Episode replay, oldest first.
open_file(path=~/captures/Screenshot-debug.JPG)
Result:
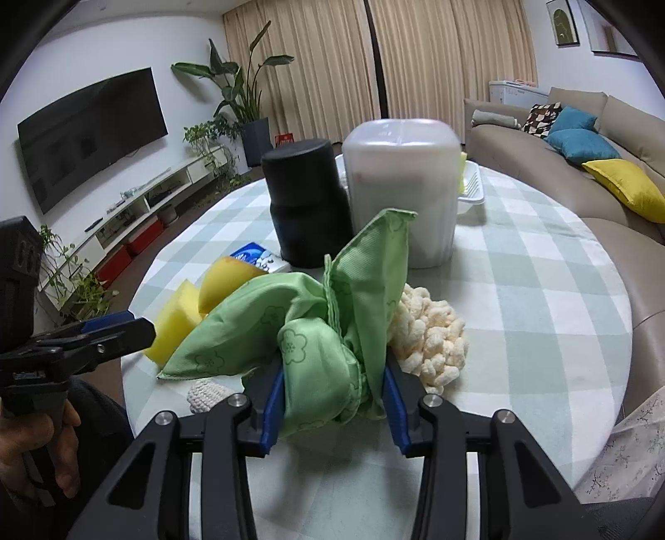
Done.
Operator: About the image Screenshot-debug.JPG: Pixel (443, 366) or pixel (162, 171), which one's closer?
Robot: Pixel (443, 366)
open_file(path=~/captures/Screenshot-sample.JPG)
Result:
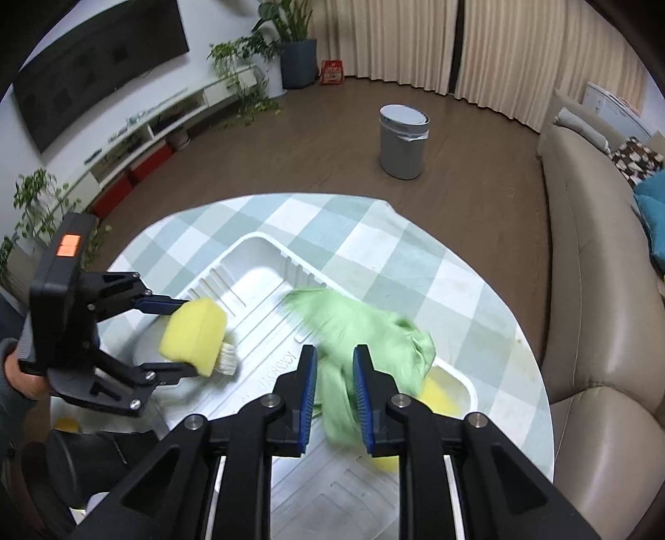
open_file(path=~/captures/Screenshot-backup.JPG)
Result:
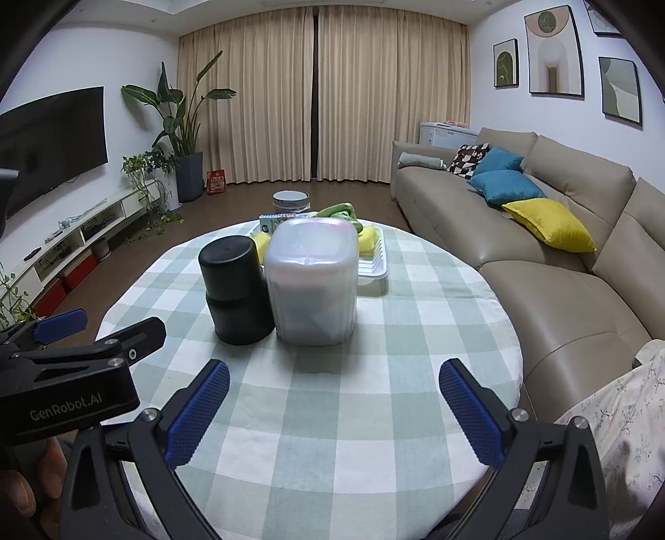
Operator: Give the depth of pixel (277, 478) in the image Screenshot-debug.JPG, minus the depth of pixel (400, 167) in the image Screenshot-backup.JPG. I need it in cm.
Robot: -179 centimeters
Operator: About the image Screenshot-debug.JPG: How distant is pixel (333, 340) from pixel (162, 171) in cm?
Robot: 248 centimeters
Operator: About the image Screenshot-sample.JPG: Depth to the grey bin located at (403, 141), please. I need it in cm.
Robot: 86 centimeters
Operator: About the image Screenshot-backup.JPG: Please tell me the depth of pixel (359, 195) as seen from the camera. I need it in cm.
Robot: 238 centimeters
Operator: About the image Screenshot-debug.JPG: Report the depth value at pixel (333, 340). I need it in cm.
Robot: 10 centimeters
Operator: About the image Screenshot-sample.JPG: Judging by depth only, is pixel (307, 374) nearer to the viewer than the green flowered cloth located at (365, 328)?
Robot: Yes
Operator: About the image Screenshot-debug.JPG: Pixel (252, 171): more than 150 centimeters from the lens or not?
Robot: Yes
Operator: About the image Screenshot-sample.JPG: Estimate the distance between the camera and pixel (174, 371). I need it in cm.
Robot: 17 centimeters
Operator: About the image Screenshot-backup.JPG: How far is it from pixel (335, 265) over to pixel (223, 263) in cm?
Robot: 11 centimeters
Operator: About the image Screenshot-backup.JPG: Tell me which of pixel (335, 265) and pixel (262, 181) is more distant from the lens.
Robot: Pixel (262, 181)
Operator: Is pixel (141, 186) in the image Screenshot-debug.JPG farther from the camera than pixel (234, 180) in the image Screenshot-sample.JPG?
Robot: Yes
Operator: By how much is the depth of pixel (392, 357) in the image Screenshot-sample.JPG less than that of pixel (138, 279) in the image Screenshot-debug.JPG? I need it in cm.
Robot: 112 centimeters
